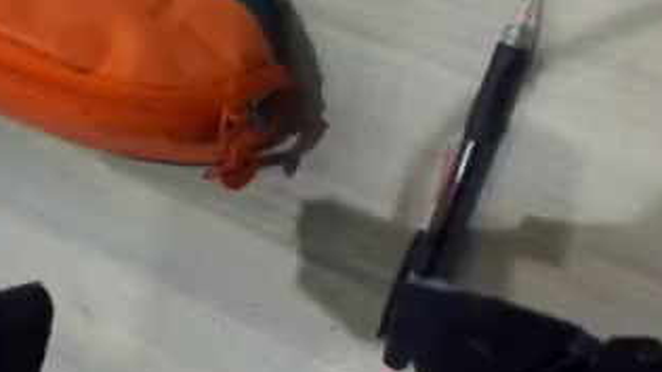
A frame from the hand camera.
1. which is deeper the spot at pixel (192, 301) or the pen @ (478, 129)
The spot at pixel (192, 301) is further.
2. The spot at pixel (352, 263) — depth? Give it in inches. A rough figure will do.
Around 12 in.
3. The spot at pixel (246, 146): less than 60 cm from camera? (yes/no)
Yes
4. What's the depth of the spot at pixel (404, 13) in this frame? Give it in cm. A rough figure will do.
About 29 cm from the camera.
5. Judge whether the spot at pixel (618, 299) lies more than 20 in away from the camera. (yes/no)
No
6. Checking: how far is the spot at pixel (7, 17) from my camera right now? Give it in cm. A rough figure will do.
24 cm from the camera.
